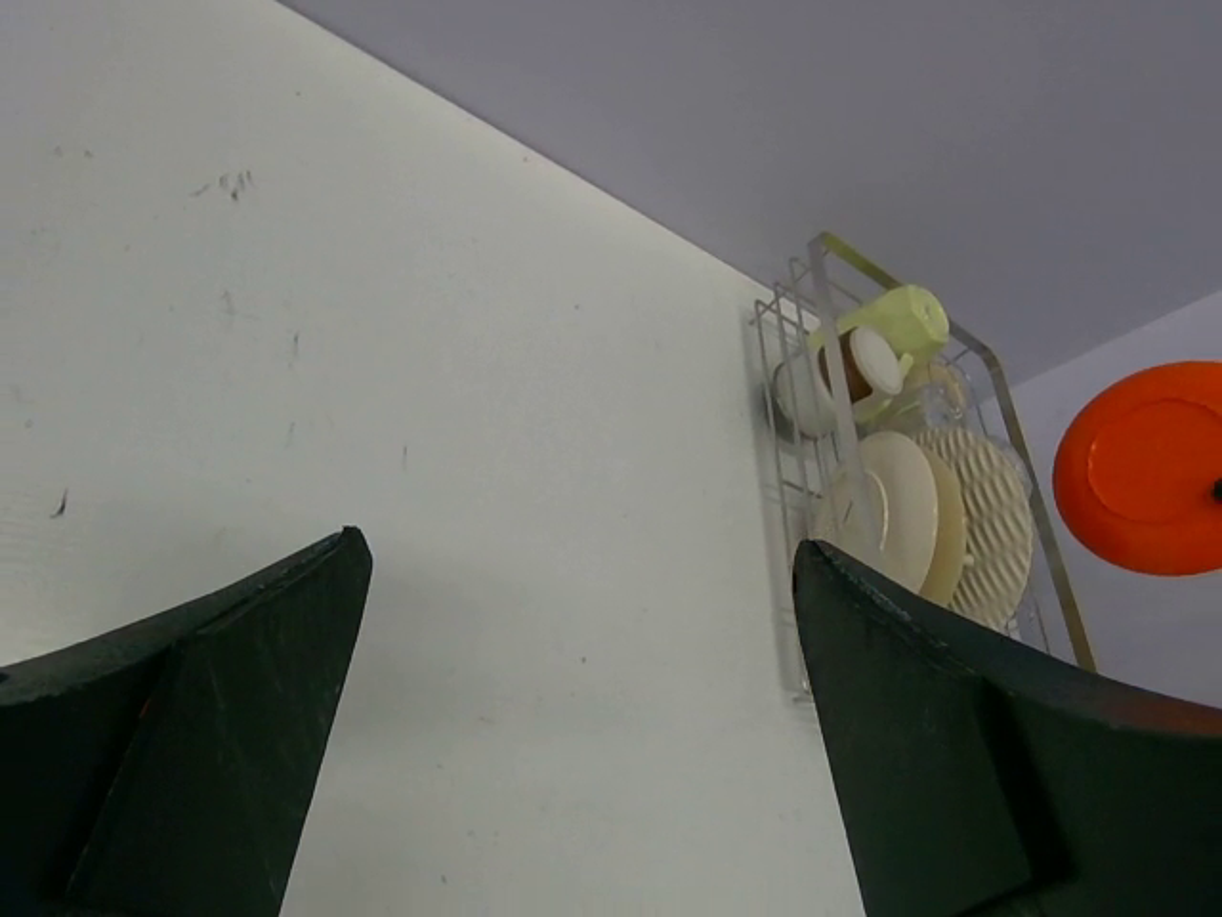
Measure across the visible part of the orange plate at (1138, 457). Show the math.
True span ≈ 13.6 cm
Edge pixels: (1137, 373), (1137, 570)
Span in the image = 570 - 373 = 197 px
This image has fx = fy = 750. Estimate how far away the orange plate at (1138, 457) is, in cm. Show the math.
Distance from the camera = focal length × true span / span in the image = 750 × 13.6 / 197 = 51.8 cm
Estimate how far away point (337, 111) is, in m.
0.50
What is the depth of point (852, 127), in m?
0.60
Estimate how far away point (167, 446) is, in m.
0.35
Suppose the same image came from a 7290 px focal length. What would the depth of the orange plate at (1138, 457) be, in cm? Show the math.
Distance from the camera = focal length × true span / span in the image = 7290 × 13.6 / 197 = 503.3 cm
